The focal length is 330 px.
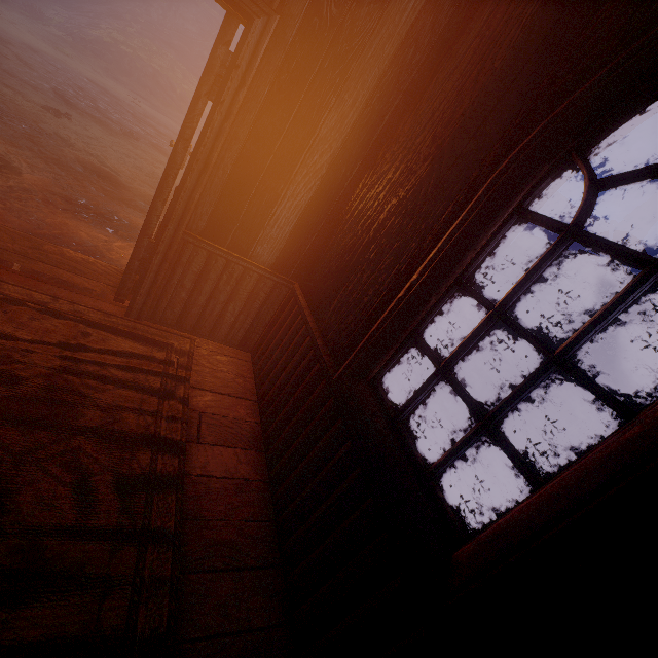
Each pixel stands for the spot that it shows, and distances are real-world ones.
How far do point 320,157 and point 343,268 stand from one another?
2.82 ft

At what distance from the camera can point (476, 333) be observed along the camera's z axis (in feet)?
4.50

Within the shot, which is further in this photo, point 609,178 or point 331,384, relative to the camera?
point 331,384

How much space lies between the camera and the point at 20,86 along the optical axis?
8.70m

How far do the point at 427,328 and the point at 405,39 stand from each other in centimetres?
199

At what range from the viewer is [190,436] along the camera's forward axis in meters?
2.14

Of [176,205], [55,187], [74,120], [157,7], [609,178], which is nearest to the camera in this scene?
[609,178]

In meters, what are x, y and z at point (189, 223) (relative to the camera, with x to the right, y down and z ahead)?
(-1.05, -0.79, 2.47)

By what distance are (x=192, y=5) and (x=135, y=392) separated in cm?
3922

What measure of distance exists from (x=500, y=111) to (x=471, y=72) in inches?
20.5

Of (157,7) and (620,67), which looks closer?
(620,67)

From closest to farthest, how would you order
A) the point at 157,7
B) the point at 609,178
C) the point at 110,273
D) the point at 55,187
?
the point at 609,178 → the point at 110,273 → the point at 55,187 → the point at 157,7

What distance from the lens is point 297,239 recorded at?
2773 millimetres

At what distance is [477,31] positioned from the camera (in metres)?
2.05

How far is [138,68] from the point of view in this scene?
67.8ft

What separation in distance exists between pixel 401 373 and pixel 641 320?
18.5m

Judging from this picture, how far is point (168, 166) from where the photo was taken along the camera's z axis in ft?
7.58

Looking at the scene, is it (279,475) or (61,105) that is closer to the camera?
(279,475)

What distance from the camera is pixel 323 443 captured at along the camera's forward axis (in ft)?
6.15

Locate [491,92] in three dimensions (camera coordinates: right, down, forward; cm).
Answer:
(88, -127, 177)

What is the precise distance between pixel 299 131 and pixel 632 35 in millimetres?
1759

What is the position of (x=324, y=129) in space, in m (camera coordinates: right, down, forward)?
(-0.03, -1.44, 2.36)

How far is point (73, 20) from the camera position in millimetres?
21750
